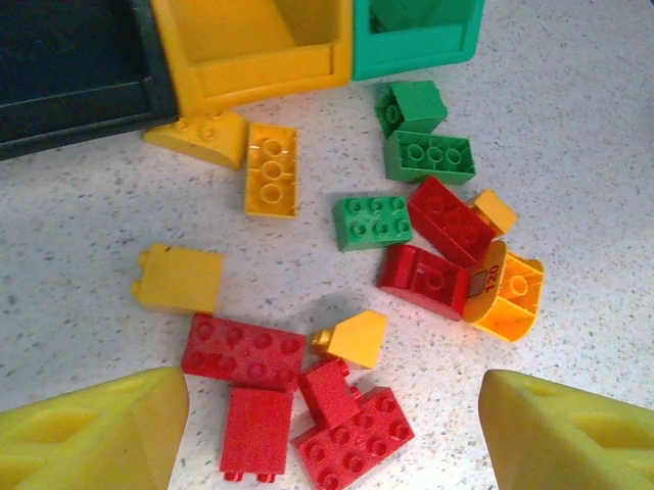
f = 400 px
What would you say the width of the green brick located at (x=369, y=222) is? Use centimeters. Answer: 3.3 cm.
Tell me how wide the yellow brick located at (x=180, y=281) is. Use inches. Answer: 1.5 in.
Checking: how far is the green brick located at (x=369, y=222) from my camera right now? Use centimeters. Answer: 26.3 cm.
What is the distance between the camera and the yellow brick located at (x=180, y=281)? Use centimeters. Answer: 20.6 cm.
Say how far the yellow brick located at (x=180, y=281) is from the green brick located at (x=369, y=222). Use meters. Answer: 0.123 m.
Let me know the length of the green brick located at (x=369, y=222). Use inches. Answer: 2.0 in.
